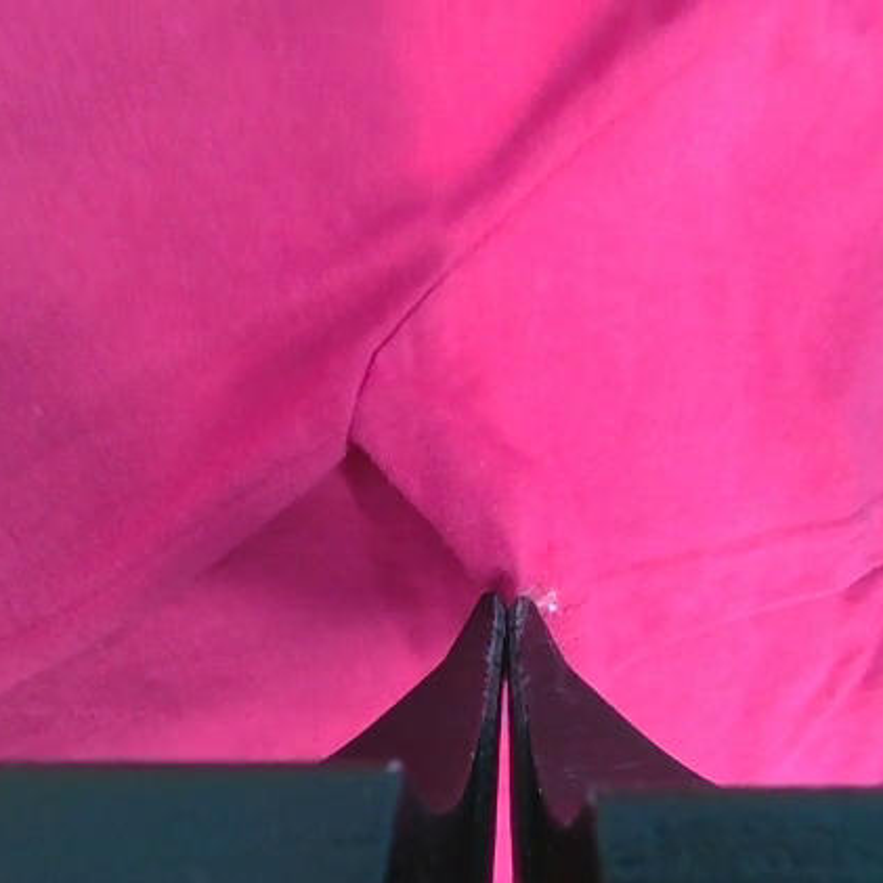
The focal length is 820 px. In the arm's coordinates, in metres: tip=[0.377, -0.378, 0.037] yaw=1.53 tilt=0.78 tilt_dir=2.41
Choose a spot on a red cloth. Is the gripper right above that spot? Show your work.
Red cloth: pixel (267, 330)
Going straight down, the gripper lands at: (458, 590)
Gap right in the image ≈ -0.036 m
Gap up in the image ≈ 0.052 m
Image right, in the arm's axes = (cos(yaw), sin(yaw)) = (cos(1.53), sin(1.53)) = (0.041, 0.999)
Image up, in the arm's axes = (-sin(yaw), cos(yaw)) = (-0.999, 0.041)
Move = gap right × image right + gap up × image up = -0.036 × (0.041, 0.999) + 0.052 × (-0.999, 0.041) = (-0.053, -0.034) m
New position = tip + move = (0.377, -0.378) + (-0.053, -0.034) = (0.324, -0.412) m
Distance to move = √((-0.053)² + (-0.034)²) = 0.063 m
Lined up (within 0.02 m)? 0.063 ≥ 0.02, so no
